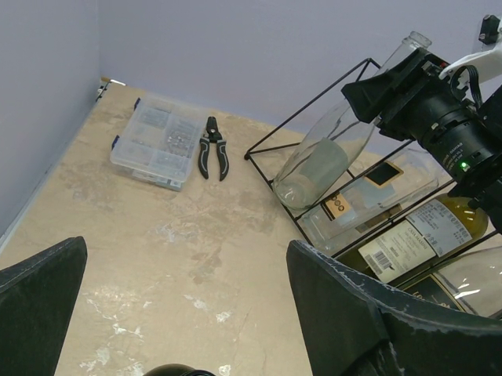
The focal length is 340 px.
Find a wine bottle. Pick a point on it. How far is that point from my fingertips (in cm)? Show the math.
Where the fingertips would meet: at (185, 245), depth ≈ 14.8 cm
Wine bottle: at (444, 225), depth ≈ 43.8 cm
Forward = object depth - fingertip depth = 43.8 - 14.8 = 29.0 cm
Right of the fingertips ≈ 32.4 cm
Down from the fingertips ≈ 2.2 cm
Total distance = sqrt(forward^2 + right^2 + down^2) = sqrt(29.0^2 + 32.4^2 + 2.2^2) = 43.5 cm
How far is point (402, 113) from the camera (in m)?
0.397
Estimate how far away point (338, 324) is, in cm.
9.4
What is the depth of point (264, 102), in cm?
74.6
